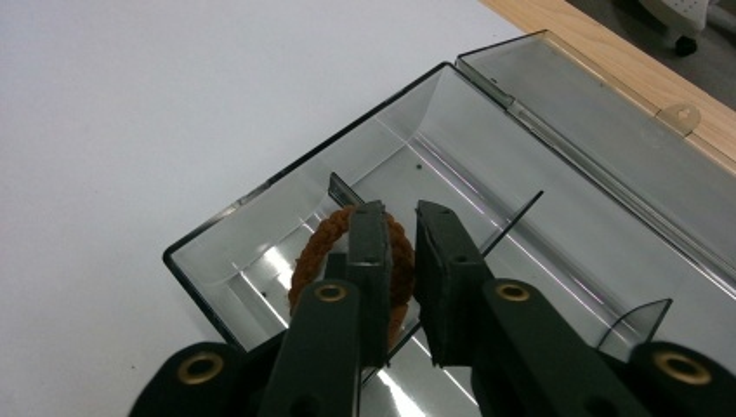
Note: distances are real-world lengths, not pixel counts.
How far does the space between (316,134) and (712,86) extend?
171.0 cm

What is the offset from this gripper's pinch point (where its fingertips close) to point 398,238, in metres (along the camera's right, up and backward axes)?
(-0.001, -0.001, 0.014)

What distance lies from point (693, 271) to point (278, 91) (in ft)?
0.619

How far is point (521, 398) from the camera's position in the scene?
5.2cm

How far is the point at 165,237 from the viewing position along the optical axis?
0.147 metres

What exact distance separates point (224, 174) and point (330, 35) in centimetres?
10.4

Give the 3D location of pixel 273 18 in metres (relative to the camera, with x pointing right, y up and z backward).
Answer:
(-0.053, 0.107, -0.212)

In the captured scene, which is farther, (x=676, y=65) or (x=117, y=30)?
(x=676, y=65)

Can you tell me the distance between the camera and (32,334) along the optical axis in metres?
0.126

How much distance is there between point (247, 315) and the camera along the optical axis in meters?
0.137

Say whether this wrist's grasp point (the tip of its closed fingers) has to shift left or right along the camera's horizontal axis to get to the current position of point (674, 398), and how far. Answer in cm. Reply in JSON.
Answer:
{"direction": "right", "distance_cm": 3.1}

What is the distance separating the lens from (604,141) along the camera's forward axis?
7.96 inches

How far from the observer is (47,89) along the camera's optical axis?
0.559 ft

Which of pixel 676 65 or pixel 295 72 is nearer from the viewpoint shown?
pixel 295 72

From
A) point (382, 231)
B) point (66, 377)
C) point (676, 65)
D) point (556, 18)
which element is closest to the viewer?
point (382, 231)

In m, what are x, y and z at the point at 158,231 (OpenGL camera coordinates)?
(-0.082, -0.009, -0.147)

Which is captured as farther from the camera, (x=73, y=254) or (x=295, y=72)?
(x=295, y=72)

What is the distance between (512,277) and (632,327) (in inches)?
1.97

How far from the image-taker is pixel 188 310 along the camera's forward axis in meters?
0.136

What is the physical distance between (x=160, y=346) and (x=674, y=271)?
0.188 metres

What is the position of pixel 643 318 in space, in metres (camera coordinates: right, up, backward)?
(0.105, -0.042, -0.143)

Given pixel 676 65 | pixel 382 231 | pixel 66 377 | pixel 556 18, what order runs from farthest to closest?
pixel 676 65
pixel 556 18
pixel 66 377
pixel 382 231

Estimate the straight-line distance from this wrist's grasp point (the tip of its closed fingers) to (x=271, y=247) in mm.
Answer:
60

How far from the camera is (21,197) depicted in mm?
146

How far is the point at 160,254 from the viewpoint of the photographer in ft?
0.471

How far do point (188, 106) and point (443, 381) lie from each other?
0.162 m

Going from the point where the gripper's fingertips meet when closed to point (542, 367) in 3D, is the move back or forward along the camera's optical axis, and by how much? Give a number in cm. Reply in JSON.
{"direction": "back", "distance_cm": 6.1}
